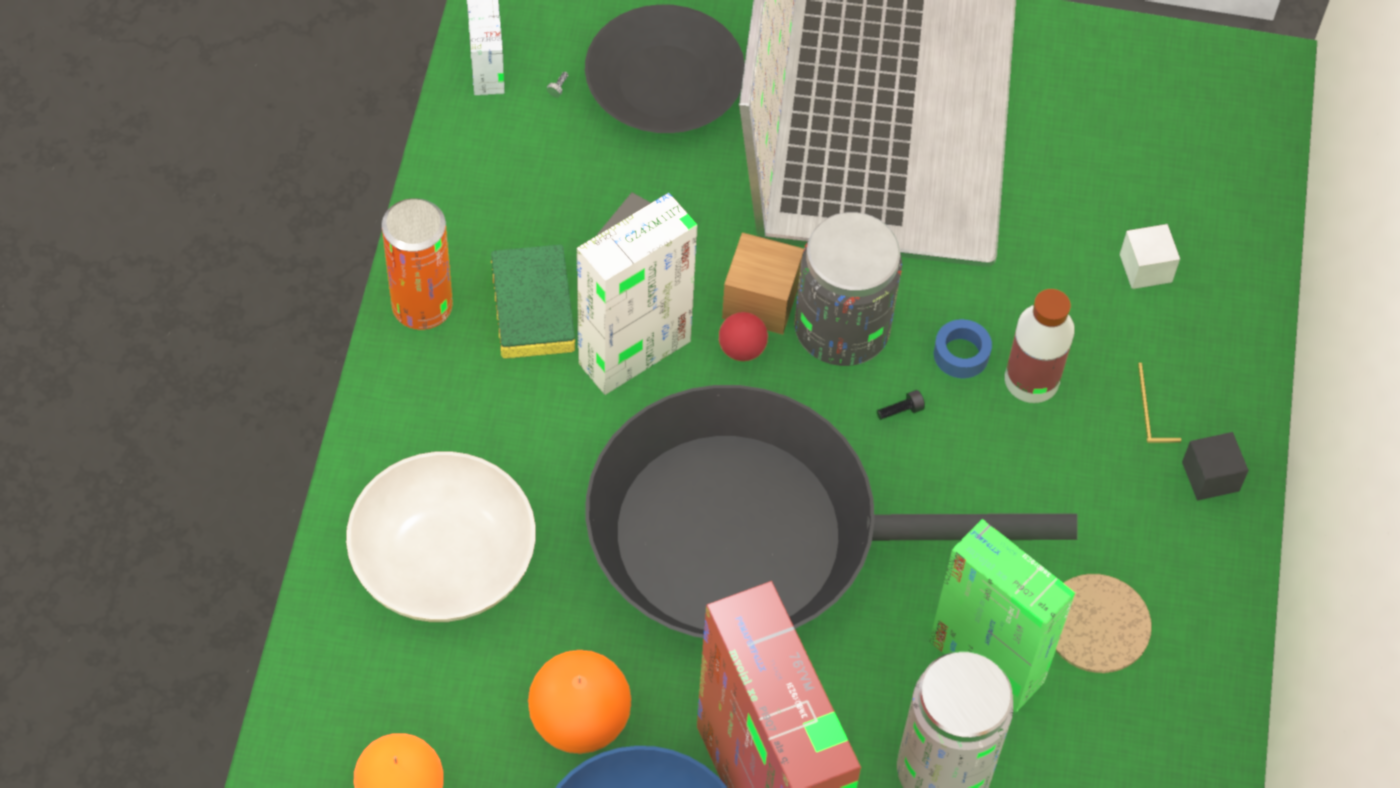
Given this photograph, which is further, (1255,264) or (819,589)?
(1255,264)

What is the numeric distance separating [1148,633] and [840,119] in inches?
22.33

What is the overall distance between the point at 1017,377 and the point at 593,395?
14.43 inches

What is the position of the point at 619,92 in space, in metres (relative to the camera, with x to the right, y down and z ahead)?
(-0.075, -0.279, 2.478)

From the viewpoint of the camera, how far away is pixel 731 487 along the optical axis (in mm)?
2274

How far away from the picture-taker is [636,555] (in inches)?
88.14

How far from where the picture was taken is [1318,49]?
8.297 feet

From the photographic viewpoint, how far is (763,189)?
2.359 metres

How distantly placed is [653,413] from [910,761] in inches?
15.02

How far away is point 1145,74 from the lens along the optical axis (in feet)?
8.254

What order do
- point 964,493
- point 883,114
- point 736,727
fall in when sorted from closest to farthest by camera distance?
point 736,727 → point 964,493 → point 883,114

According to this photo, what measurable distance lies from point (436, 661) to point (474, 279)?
37.2cm

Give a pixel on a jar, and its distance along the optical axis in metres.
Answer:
[956,723], 2.010 metres

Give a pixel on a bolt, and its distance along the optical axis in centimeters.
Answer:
(556, 86), 246.9 centimeters

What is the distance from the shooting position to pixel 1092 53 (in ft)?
8.288

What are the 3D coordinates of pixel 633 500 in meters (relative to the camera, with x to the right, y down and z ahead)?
(-0.056, 0.090, 2.265)

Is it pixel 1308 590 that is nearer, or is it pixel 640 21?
pixel 1308 590

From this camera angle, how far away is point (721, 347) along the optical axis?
7.636 feet

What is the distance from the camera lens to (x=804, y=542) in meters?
2.250
